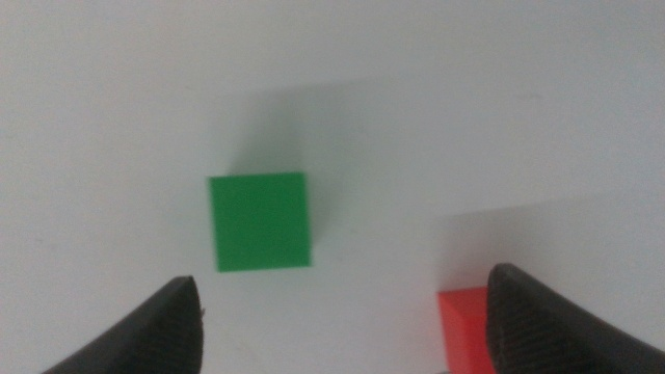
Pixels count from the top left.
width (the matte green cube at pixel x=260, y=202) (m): 0.046
